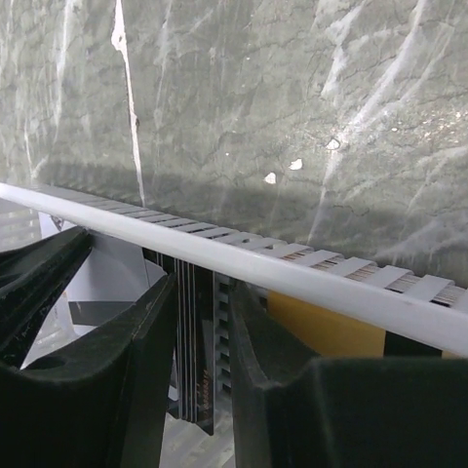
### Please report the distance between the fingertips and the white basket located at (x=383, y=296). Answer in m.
approx. 0.076 m

